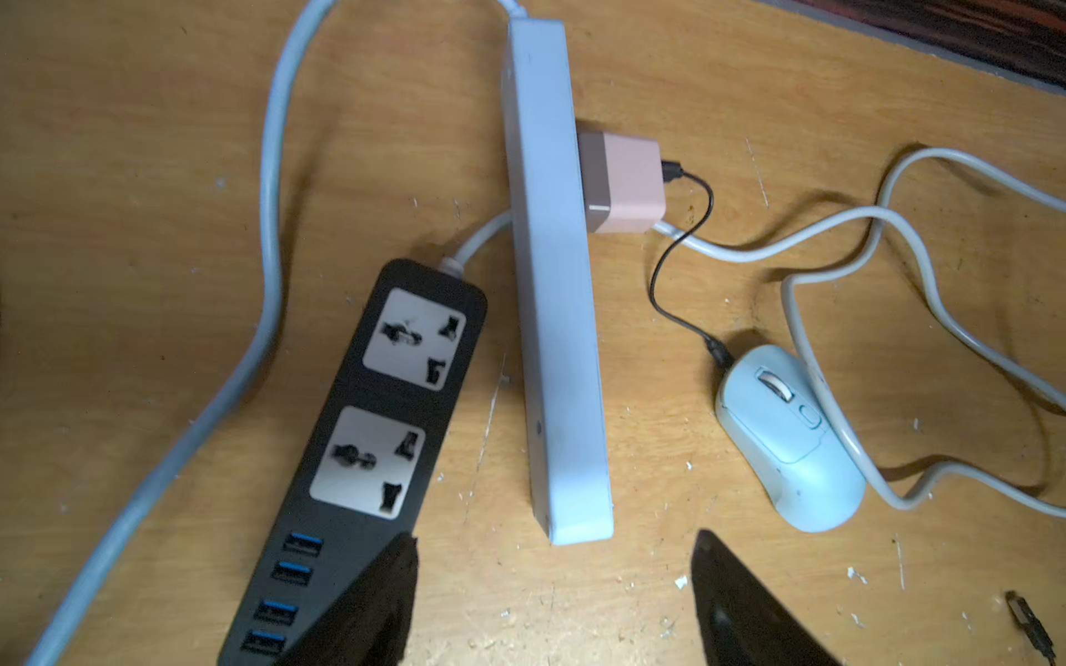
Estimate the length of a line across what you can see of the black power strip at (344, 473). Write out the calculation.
True size ≈ 4.8 cm
Edge pixels: (303, 456), (420, 506)
Size in pixels = √((420 - 303)² + (506 - 456)²) = 127 px
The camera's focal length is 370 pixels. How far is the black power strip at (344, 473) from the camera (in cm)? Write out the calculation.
Distance = focal length · true size / size in pixels = 370 · 4.8 / 127 = 14.0 cm
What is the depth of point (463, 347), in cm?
16.4
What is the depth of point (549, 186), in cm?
16.5
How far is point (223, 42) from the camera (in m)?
0.187
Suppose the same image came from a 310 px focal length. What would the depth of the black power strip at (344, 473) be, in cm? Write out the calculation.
Distance = focal length · true size / size in pixels = 310 · 4.8 / 127 = 11.7 cm
